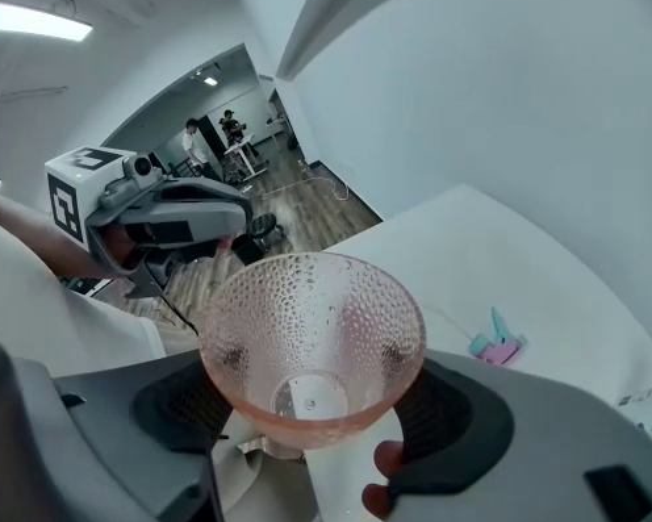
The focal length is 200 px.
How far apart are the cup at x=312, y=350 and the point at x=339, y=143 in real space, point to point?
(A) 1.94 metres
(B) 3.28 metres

(A) 1.94 metres

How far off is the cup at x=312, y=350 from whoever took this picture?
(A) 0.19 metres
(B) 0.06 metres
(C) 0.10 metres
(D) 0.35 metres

(C) 0.10 metres

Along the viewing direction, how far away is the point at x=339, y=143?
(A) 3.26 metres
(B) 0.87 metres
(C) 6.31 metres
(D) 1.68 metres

(D) 1.68 metres

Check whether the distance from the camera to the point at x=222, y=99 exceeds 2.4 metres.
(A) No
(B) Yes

(B) Yes

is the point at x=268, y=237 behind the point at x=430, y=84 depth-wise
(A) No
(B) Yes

(B) Yes

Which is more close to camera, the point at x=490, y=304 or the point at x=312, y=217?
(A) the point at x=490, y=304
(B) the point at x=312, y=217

(A) the point at x=490, y=304

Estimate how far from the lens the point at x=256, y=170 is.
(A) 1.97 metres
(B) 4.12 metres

(B) 4.12 metres

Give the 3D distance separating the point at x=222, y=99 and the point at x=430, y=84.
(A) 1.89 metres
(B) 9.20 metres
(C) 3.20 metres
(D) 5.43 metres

(D) 5.43 metres

